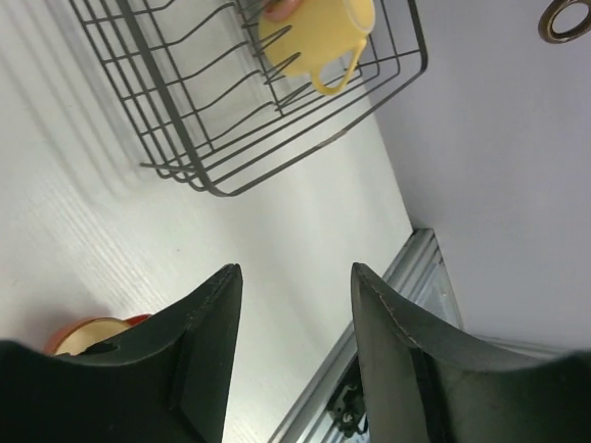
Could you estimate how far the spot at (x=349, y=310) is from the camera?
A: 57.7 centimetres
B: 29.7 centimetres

A

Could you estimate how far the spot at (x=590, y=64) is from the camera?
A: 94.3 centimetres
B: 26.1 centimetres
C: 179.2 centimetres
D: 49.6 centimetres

D

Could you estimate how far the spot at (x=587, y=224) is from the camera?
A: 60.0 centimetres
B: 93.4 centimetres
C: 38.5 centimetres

A

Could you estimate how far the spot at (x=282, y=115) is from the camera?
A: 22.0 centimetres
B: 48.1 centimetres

B

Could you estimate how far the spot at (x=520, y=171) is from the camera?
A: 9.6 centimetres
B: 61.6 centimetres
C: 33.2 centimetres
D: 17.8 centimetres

B

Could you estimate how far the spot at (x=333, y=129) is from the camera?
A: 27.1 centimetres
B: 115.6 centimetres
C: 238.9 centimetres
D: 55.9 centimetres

D

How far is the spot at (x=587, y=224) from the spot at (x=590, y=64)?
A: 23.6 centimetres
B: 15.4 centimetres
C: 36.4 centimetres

A

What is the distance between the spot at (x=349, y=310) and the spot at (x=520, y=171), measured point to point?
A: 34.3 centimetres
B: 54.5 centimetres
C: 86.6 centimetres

A

